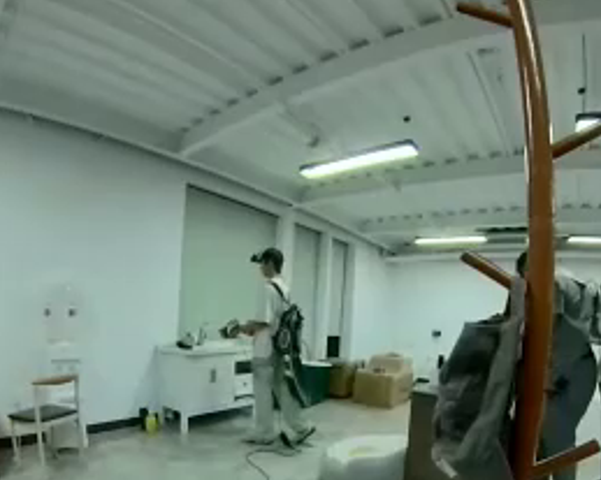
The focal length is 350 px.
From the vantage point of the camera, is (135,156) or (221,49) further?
(135,156)

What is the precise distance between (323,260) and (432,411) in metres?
4.88

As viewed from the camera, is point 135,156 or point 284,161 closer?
point 135,156

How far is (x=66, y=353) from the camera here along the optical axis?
9.681 feet

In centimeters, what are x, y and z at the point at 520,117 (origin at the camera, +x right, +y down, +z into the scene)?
(213.5, -136.6, 330.2)

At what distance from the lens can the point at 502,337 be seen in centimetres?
37.8

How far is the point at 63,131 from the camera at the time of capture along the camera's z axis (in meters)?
3.52

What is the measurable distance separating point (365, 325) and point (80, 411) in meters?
5.22

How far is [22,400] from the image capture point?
2.67 metres

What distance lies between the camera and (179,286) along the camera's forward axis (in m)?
4.40

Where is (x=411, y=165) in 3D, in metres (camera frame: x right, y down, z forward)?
(1.477, -1.054, 4.838)

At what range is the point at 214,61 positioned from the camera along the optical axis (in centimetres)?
308.2

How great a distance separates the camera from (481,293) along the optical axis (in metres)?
5.95

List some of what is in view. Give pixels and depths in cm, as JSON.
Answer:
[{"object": "rack", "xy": [539, 240], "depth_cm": 39.5}]

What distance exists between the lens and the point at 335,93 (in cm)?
350.5

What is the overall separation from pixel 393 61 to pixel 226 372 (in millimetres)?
3576

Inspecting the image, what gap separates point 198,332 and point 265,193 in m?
2.29
